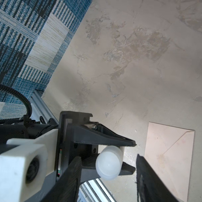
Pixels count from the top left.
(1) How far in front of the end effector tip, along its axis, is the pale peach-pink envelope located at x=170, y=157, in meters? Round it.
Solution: 0.14
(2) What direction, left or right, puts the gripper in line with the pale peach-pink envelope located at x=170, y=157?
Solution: right
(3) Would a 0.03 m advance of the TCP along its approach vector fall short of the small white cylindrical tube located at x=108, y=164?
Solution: no
